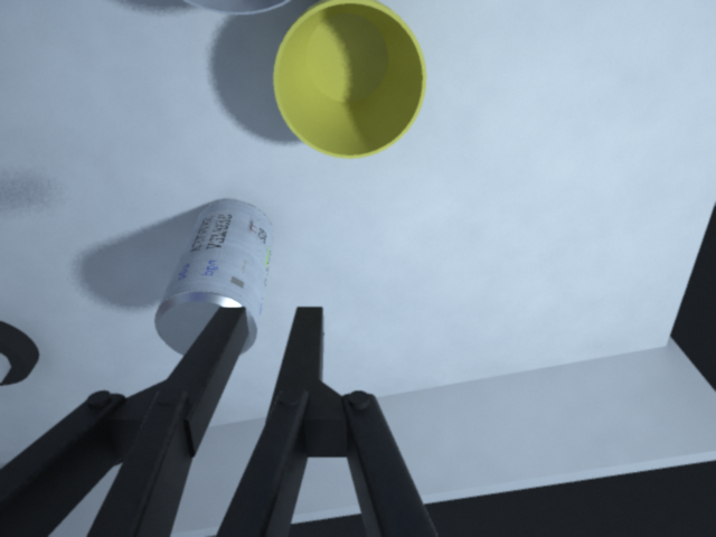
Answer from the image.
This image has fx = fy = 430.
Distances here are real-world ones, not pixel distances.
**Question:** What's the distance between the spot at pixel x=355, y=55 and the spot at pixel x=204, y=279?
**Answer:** 18.1 centimeters

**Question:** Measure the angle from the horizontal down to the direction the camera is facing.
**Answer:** 51°

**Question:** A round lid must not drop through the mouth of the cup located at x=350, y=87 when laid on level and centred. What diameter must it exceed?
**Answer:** 8.3 centimeters

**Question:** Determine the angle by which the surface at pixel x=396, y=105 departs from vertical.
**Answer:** 12°

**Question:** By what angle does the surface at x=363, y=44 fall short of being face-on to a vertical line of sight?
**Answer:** 0°

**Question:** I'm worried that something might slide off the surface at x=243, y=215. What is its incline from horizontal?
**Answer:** 90°

